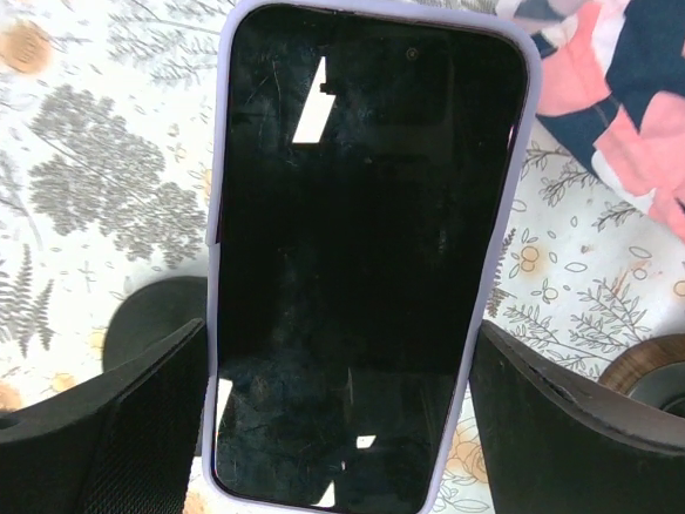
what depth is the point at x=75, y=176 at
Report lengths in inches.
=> 12.3 in
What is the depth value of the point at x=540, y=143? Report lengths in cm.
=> 26.2 cm
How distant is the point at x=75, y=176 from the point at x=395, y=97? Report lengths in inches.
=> 10.4 in
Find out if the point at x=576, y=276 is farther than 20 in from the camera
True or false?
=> false
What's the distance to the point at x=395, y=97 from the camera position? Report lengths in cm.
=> 11.7 cm
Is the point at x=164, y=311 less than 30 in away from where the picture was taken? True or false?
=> true
